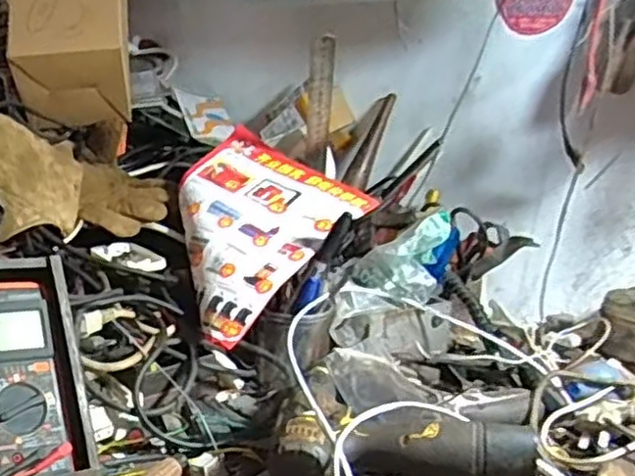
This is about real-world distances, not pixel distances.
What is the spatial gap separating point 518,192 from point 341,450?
0.593m

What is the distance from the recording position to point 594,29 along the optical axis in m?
0.904

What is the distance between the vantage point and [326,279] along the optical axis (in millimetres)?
813

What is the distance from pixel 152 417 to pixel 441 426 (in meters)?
0.278

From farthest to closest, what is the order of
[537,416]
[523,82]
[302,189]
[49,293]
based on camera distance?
[523,82] → [302,189] → [537,416] → [49,293]

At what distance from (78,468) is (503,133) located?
2.436 feet

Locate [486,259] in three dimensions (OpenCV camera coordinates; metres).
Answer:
(0.208, 0.034, 1.019)

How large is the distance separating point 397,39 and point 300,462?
679 mm

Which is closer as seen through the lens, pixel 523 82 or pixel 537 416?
pixel 537 416

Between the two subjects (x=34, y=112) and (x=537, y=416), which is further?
(x=34, y=112)

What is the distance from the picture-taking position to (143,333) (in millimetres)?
759

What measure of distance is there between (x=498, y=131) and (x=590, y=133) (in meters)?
0.160

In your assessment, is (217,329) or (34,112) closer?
(217,329)

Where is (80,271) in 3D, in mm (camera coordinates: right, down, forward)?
(-262, 36, 760)

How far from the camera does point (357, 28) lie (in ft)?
3.576

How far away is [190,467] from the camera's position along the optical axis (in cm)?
61.4

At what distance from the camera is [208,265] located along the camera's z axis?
2.568 feet

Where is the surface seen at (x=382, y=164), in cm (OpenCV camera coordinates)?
(8.4, -10.4, 114.3)

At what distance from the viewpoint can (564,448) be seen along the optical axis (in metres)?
0.705

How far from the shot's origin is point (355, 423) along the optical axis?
57.5cm

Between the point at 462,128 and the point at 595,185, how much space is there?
18.3 cm

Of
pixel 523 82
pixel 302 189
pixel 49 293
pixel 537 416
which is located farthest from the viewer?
pixel 523 82

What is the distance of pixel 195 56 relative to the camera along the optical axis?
126.4cm
